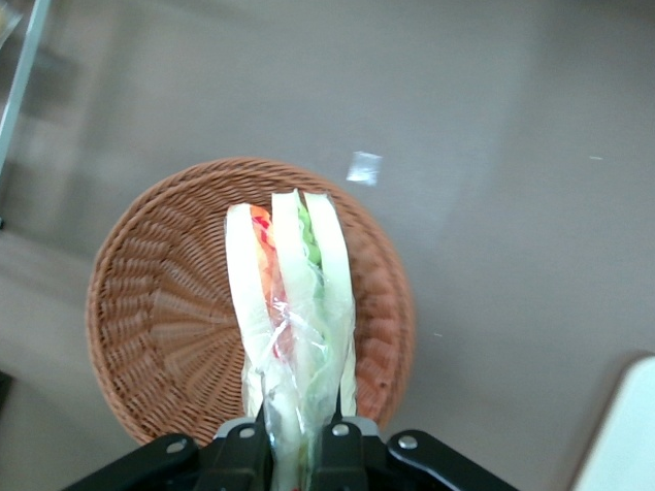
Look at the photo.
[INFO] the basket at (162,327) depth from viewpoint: 403 millimetres.
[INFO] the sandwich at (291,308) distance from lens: 141 millimetres.
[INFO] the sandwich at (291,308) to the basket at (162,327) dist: 310 millimetres.
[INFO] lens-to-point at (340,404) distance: 133 millimetres.
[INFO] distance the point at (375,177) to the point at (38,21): 376 millimetres.
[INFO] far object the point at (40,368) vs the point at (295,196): The point at (40,368).
